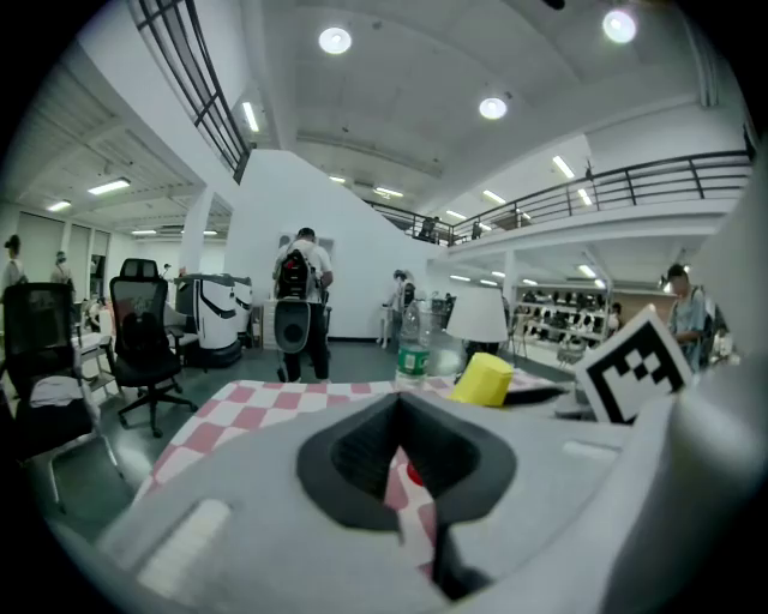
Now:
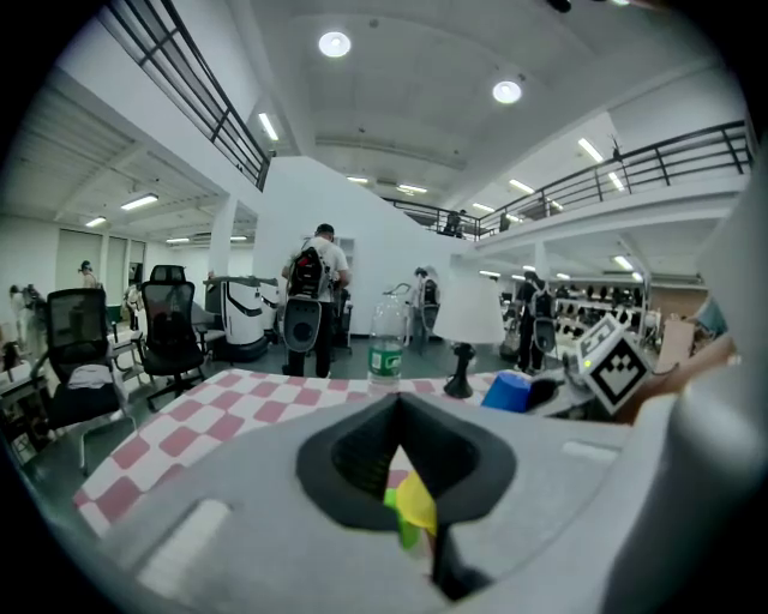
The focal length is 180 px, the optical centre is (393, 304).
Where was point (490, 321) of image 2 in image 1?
[496, 323]
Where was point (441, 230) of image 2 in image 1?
[416, 235]
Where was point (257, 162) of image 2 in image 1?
[237, 153]
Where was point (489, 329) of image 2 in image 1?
[495, 329]
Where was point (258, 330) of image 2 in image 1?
[232, 333]
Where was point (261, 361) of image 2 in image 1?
[234, 367]
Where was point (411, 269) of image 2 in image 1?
[389, 272]
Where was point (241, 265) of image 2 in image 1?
[212, 262]
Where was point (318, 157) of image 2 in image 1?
[299, 153]
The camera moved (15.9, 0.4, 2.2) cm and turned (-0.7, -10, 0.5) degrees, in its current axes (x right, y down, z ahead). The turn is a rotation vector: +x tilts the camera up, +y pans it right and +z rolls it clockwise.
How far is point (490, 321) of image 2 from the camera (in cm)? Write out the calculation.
Same point in image 1: (496, 323)
Lens distortion: too large to triangulate
Depth by eye ≈ 42.3 cm
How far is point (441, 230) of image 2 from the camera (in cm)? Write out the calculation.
Same point in image 1: (416, 235)
Lens distortion: small
With the camera's turn undone = (416, 235) rotated by (0.7, 10, -0.5) degrees = (449, 229)
Parallax in x = 449 - 441 = 8 px, too small to triangulate
Depth by eye ≈ 500.5 cm
